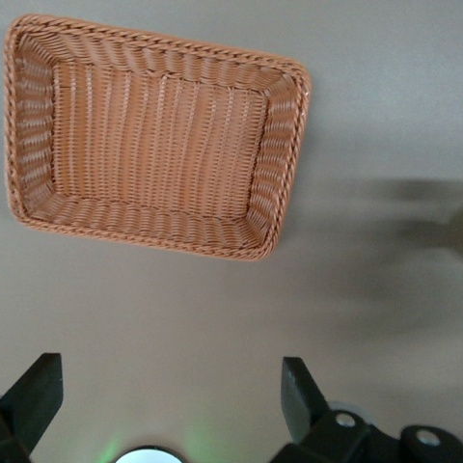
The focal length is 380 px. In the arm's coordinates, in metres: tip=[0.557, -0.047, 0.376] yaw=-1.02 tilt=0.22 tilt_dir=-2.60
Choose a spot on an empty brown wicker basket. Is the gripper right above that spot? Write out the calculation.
Empty brown wicker basket: pixel (154, 43)
Going straight down, the gripper lands at: (188, 199)
Gap right in the image ≈ -0.031 m
Gap up in the image ≈ 0.188 m
Image right, in the arm's axes = (cos(yaw), sin(yaw)) = (cos(-1.02), sin(-1.02)) = (0.523, -0.852)
Image up, in the arm's axes = (-sin(yaw), cos(yaw)) = (0.852, 0.523)
Move = gap right × image right + gap up × image up = -0.031 × (0.523, -0.852) + 0.188 × (0.852, 0.523) = (0.144, 0.125) m
Target = tip + move = (0.557, -0.047) + (0.144, 0.125) = (0.701, 0.078) m
Distance to move = √(0.144² + 0.125²) = 0.191 m
Lined up (within 0.02 m)? 0.191 ≥ 0.02, so no
